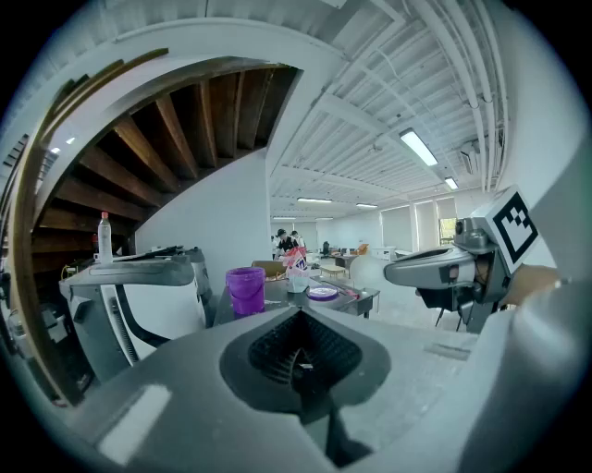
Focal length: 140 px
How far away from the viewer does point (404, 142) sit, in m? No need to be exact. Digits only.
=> 1.4
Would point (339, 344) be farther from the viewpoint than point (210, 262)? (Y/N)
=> N
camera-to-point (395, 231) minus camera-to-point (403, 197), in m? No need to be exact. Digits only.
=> 0.7
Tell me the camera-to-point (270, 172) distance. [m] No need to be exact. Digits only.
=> 2.3
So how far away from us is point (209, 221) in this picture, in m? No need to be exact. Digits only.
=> 1.5
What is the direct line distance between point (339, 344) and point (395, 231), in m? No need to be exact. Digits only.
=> 6.2
